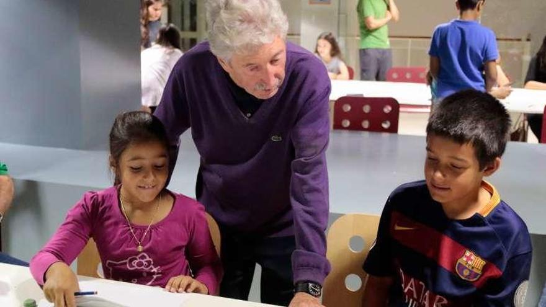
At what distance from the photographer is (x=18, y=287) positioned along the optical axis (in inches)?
53.3

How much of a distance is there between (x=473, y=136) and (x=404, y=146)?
2.05m

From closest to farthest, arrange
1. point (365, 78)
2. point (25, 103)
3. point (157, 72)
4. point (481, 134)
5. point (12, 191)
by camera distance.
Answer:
point (481, 134) → point (12, 191) → point (25, 103) → point (157, 72) → point (365, 78)

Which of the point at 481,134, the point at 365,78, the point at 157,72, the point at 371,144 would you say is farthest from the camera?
the point at 365,78

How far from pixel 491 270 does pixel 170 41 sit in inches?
132

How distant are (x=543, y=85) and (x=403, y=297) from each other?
12.6 feet

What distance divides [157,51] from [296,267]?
3.13 meters

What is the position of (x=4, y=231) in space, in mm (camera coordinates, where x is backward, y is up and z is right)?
(-2520, -313, -1084)

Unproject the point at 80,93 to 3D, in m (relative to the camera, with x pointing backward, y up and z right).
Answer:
(-2.78, 0.27, -0.85)

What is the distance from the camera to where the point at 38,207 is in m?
2.41

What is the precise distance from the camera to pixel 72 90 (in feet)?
9.09

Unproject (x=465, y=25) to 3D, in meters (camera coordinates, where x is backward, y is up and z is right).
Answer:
(-3.76, 0.77, 1.16)

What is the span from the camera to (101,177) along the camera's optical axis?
245 cm

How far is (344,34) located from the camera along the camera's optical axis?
7.07 meters

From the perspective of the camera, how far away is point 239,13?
4.17 feet

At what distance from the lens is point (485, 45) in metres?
3.80

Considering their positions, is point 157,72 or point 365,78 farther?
point 365,78

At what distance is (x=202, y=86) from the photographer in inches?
58.7

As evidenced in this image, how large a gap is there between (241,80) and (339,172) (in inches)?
58.1

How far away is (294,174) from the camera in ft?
4.57

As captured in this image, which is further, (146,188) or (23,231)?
(23,231)

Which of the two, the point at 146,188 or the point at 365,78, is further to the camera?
the point at 365,78

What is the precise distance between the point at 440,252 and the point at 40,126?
2113 mm
